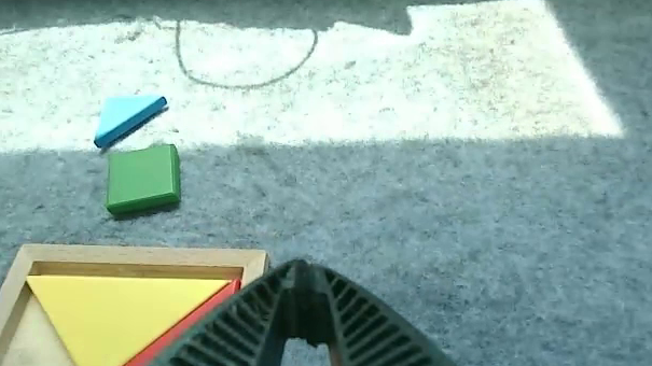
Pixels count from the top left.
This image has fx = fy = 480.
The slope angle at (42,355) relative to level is 1 degree.
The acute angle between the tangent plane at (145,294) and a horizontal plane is 2 degrees.
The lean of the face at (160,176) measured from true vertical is 90 degrees.
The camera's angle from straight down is 36 degrees.
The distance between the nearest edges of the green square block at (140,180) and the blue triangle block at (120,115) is 15 millimeters.
